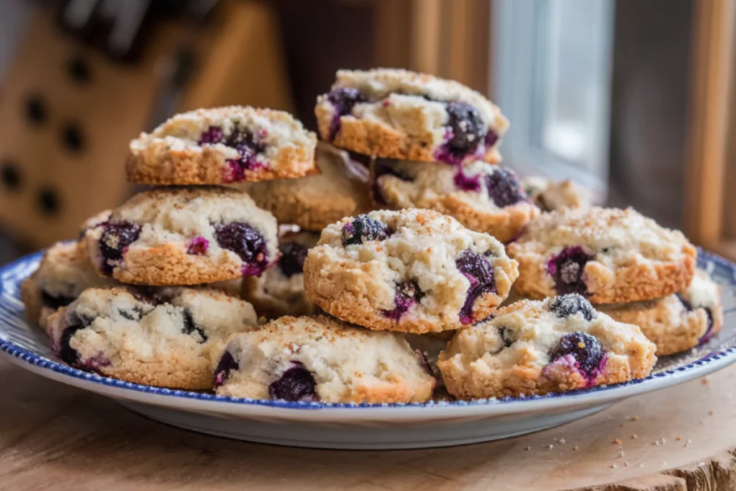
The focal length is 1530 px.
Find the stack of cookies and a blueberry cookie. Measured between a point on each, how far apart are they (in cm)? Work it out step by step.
Stack of cookies: at (363, 259), depth ≈ 48.2 cm
Blueberry cookie: at (544, 351), depth ≈ 46.7 cm
Difference in the image plane ≈ 6.2 cm
Depth difference = 48.2 - 46.7 = 1.5 cm
Total distance = sqrt(difference in the image plane^2 + depth difference^2) = sqrt(6.2^2 + 1.5^2) = 6.4 cm
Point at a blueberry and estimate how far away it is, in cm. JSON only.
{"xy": [476, 280], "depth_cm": 47.9}
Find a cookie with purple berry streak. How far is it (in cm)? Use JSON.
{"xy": [320, 364], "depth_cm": 46.1}
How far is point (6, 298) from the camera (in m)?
0.585
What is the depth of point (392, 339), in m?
0.480
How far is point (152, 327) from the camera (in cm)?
49.8
